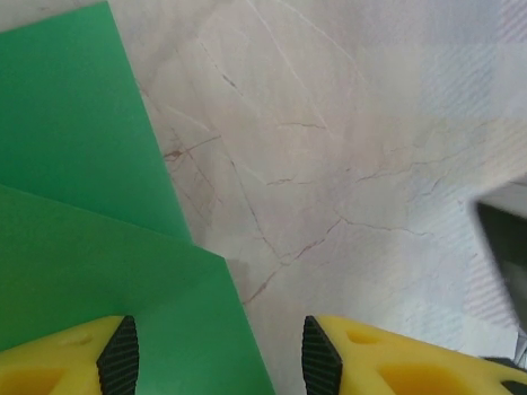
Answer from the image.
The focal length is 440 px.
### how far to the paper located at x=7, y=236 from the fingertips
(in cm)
It measures 4.7 cm.

